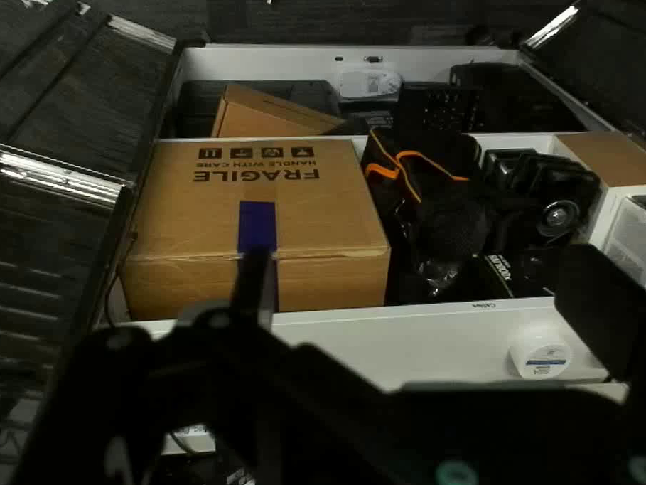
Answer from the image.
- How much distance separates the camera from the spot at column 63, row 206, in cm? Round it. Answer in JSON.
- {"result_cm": 59}
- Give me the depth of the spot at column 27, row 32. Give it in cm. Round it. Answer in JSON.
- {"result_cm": 86}
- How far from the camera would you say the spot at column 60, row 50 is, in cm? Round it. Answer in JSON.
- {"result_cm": 85}
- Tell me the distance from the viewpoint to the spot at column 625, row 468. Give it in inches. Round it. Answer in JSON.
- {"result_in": 3}
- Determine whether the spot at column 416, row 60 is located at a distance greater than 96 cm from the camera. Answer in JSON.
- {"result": true}
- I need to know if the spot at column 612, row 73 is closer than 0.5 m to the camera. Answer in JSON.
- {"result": false}
